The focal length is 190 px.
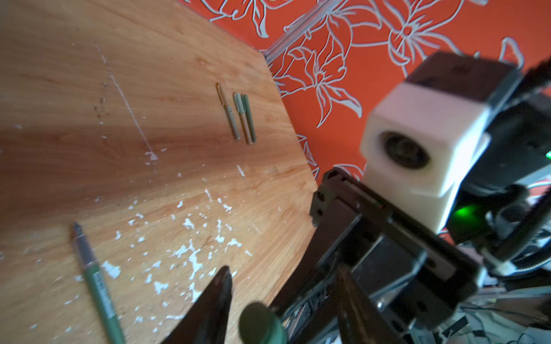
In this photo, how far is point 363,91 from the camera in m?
0.694

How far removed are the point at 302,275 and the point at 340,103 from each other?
0.718 meters

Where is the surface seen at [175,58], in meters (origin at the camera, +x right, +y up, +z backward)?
(-0.208, 0.202, -0.387)

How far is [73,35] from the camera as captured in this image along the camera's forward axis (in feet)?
0.837

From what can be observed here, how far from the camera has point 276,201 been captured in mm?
486

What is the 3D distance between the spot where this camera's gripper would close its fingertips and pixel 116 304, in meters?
0.212

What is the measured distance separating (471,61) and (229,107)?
1.422 feet

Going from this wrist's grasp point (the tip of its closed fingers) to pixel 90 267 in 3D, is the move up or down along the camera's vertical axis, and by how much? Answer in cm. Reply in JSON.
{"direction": "down", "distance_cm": 4.3}

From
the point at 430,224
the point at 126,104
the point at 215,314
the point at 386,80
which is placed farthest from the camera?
the point at 386,80

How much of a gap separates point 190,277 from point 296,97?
72.4 cm

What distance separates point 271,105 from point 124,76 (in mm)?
439

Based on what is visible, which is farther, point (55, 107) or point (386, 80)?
point (386, 80)

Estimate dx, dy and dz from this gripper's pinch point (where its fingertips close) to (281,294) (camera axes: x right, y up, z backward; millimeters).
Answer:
(2, -21, -20)

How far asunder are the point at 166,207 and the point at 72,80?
0.184 meters

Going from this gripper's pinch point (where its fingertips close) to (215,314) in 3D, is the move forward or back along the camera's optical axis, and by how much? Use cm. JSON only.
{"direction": "back", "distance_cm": 2.1}

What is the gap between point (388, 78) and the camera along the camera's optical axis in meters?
0.653

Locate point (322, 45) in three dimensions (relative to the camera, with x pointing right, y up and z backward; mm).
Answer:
(169, 434, -740)

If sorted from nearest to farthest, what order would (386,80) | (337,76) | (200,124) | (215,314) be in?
1. (215,314)
2. (200,124)
3. (386,80)
4. (337,76)

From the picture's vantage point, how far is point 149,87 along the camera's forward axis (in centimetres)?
31.7

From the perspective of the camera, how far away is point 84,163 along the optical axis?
0.713ft

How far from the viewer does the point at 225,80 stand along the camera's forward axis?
502 mm

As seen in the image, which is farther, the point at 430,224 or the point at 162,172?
the point at 162,172

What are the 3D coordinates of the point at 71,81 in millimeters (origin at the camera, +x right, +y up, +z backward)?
(-253, 97, -235)

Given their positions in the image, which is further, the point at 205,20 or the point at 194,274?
the point at 205,20

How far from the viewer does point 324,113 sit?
77.4 centimetres

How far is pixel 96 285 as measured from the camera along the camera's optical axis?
0.615 ft

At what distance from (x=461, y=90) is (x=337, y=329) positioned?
101 millimetres
